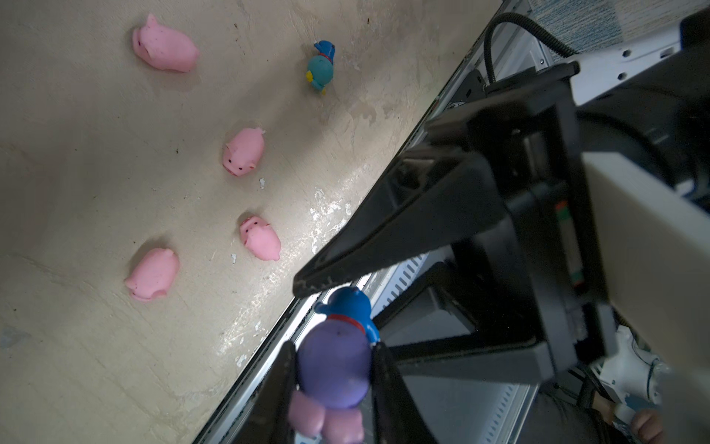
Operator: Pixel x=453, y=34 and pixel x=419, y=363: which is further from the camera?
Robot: Pixel x=453, y=34 is more distant.
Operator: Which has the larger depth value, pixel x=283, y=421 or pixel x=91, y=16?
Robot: Probably pixel x=91, y=16.
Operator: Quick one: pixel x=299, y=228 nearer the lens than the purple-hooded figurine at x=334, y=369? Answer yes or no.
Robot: No
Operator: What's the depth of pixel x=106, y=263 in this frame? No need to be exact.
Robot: It's roughly 22 cm from the lens.
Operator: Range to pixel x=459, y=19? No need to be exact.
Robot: The camera is 39 cm from pixel x=459, y=19.
